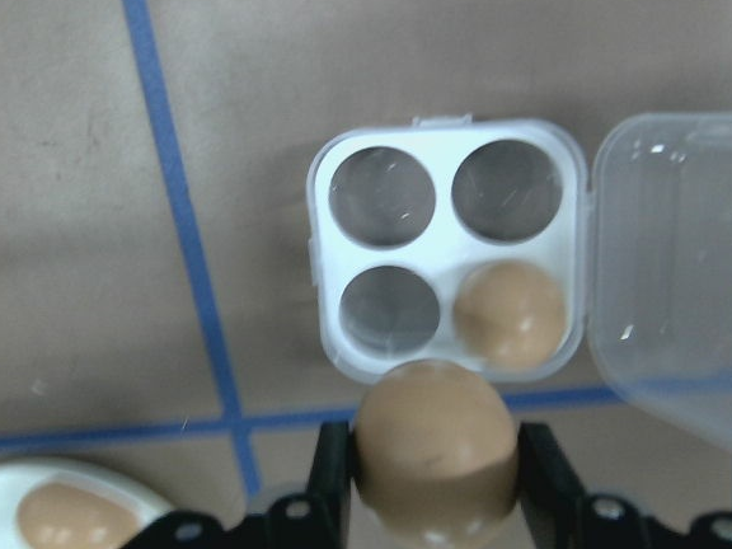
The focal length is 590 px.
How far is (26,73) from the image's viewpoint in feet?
0.824

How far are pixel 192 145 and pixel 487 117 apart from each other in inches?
4.97

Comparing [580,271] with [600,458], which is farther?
[600,458]

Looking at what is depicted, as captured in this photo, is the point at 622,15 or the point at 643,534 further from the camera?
the point at 622,15

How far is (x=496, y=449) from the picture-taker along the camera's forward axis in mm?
135

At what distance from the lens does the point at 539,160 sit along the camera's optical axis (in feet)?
0.733

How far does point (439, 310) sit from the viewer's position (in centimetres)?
24.8

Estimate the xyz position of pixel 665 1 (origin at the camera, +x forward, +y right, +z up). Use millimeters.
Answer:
(224, 116, 106)

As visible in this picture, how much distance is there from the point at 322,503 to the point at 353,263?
12.7cm

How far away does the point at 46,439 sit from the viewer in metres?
0.304

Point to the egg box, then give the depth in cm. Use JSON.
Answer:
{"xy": [447, 252], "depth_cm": 22.5}

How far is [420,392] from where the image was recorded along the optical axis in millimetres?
142

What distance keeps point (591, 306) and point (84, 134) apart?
0.771 ft

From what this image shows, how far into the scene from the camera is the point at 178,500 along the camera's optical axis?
30.8 centimetres

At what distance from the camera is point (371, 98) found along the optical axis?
243 mm

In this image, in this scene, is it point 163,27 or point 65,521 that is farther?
point 65,521

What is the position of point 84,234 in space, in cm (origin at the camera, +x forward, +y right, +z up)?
(27.0, -12.8, 1.8)

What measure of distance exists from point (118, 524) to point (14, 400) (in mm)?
81
